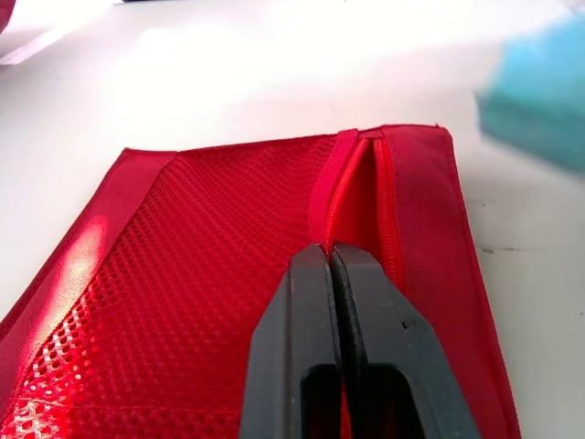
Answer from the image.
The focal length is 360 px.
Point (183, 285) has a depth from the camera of 5.4 in.
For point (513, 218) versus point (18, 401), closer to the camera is point (18, 401).
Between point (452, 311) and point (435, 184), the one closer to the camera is point (452, 311).
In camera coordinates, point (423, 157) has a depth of 5.4 in.
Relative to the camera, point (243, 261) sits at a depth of 5.5 in.
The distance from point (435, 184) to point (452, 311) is 1.9 in.
